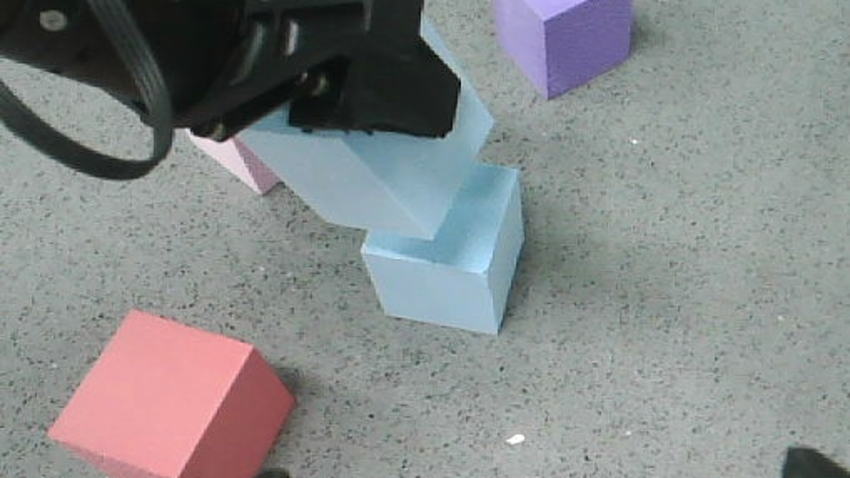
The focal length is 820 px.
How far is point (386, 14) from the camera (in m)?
0.233
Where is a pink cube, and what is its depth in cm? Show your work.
Location: (179, 411)
Endpoints: (100, 358), (261, 463)
Size in pixels = sqrt((261 - 100)^2 + (463 - 358)^2) = 192 px
True size ≈ 8.1 cm
Distance from the camera = focal length * true size / size in pixels = 820 * 8.1 / 192 = 34.6 cm
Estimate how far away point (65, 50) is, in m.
0.217
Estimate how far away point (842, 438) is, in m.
0.377
